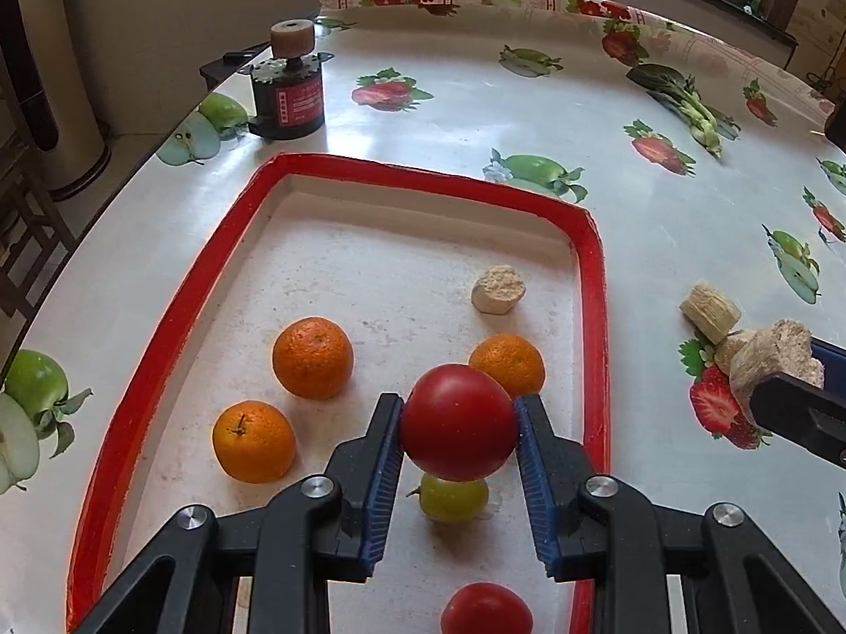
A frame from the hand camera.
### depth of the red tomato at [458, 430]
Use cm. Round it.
10 centimetres

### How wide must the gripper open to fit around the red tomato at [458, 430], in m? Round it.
0.03 metres

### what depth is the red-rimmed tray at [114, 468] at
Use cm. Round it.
13 centimetres

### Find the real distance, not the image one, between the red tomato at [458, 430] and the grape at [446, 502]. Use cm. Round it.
7 centimetres

